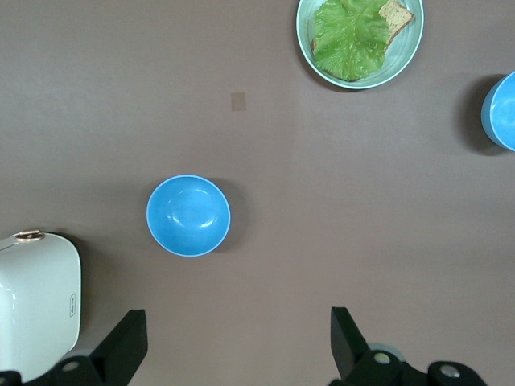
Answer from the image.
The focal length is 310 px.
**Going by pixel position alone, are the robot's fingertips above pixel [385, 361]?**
Yes

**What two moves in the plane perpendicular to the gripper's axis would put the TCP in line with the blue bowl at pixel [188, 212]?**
Left 11.5cm / up 0.0cm

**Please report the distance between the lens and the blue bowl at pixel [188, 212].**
Approximately 54.7cm

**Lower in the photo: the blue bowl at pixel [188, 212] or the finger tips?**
The finger tips

